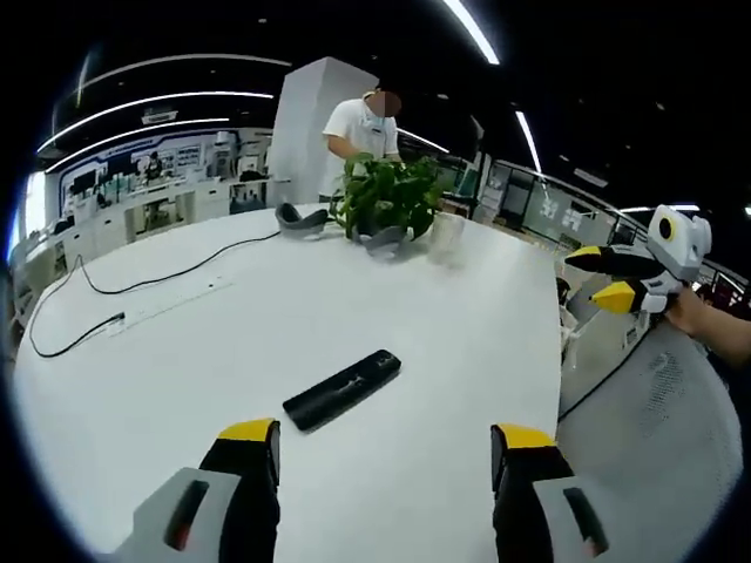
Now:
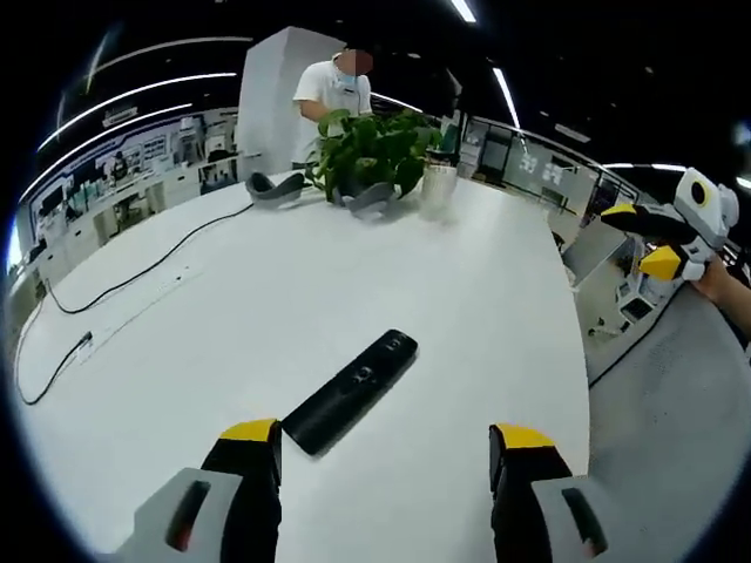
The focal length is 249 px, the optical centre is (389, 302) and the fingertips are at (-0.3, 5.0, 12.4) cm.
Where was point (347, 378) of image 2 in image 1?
[340, 379]
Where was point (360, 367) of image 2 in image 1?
[352, 373]
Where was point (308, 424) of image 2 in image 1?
[304, 407]
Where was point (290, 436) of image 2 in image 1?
[288, 414]
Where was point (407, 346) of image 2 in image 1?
[393, 363]
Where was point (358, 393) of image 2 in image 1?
[349, 391]
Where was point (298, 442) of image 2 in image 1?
[294, 419]
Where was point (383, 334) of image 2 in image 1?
[374, 352]
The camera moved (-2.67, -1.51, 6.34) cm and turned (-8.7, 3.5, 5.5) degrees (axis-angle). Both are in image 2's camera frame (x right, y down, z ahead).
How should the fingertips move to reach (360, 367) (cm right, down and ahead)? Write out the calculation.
Match in image 1: (352, 373)
Lens distortion: small
With the camera's turn undone = (352, 373) rotated by (8.7, -3.5, -5.5) degrees = (343, 338)
Shift in y = 338 − 367 = -29 px
Pixels from centre = 338 − 302 = 36 px
Depth = (focal length × move down − pixels from centre × move ahead) / shift = (249 × (-1.51) − 36 × 6.34) / (-29) = (-375.99 − 228.24) / (-29) = -604.23 / (-29) = 20.8 cm
Right of the camera ≈ -2.4 cm
Down from the camera ≈ 5.6 cm
Offset = (right, down, depth) − fingertips = (-2.4, 5.6, 20.8) − (-0.3, 5.0, 12.4) = (-2.1, 0.6, 8.4) cm
Would closing now pinch that exact spot? no
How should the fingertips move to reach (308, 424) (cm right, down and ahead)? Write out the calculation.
Match in image 1: (304, 407)
Lens distortion: significant, but it mostly cancels in the depth
With the camera's turn undone = (304, 407) rotated by (8.7, -3.5, -5.5) degrees = (300, 375)
Shift in y = 375 − 424 = -49 px
Pixels from centre = 375 − 302 = 73 px
Depth = (focal length × move down − pixels from centre × move ahead) / shift = (249 × (-1.51) − 73 × 6.34) / (-49) = (-375.99 − 462.82) / (-49) = -838.81 / (-49) = 17.1 cm
Right of the camera ≈ -6.4 cm
Down from the camera ≈ 9.5 cm
Offset = (right, down, depth) − fingertips = (-6.4, 9.5, 17.1) − (-0.3, 5.0, 12.4) = (-6.1, 4.5, 4.7) cm
Would closing now pinch that exact spot? no
